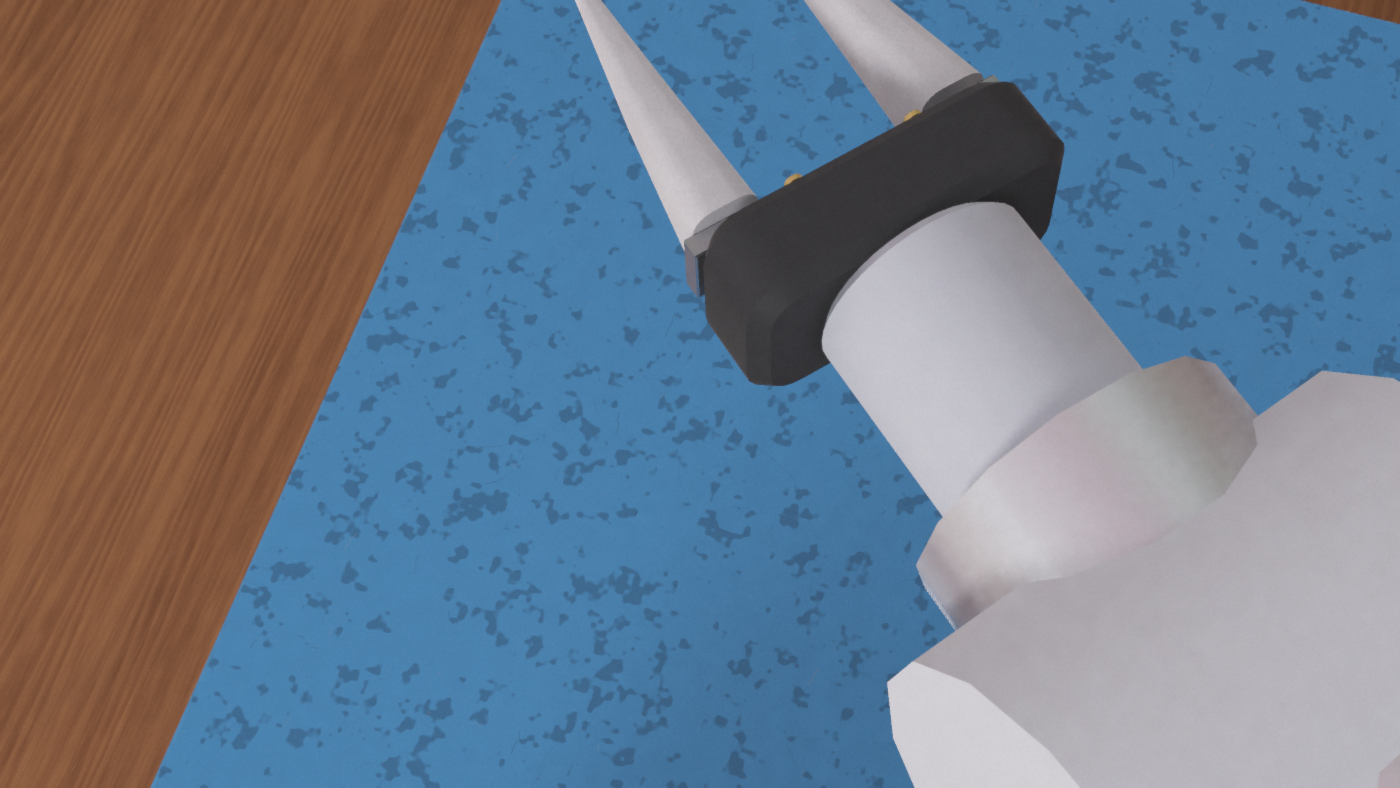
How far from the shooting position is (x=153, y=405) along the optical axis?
1.700 metres

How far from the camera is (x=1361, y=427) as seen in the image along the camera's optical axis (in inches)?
19.08

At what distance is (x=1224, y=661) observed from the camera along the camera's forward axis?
0.451 meters

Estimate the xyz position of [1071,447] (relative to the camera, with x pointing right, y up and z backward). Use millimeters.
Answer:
(79, -11, -488)

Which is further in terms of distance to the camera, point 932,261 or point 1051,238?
point 1051,238

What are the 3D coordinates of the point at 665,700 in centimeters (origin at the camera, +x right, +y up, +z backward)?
(-1.3, -11.1, -83.4)

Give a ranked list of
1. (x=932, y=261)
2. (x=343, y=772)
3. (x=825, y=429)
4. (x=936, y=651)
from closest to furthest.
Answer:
(x=936, y=651) → (x=932, y=261) → (x=343, y=772) → (x=825, y=429)

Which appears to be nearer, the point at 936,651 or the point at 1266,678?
the point at 1266,678

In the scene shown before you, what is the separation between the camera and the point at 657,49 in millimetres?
974

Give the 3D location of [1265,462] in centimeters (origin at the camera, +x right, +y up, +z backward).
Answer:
(12.0, -1.5, -48.6)

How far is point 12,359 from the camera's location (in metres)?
1.718

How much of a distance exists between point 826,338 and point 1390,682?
6.19 inches

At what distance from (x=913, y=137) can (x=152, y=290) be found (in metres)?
1.292

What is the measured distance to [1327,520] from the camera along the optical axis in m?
0.467

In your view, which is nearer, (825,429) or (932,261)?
(932,261)

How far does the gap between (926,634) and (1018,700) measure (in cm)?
39.6

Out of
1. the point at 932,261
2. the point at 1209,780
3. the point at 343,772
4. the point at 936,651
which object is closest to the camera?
the point at 1209,780

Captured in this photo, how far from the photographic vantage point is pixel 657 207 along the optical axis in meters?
0.936

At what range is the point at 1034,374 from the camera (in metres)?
0.510

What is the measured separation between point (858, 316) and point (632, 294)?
39.1 cm

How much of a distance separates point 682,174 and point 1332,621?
191 millimetres

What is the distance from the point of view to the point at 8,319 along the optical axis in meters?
1.734

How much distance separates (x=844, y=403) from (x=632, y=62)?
0.336m
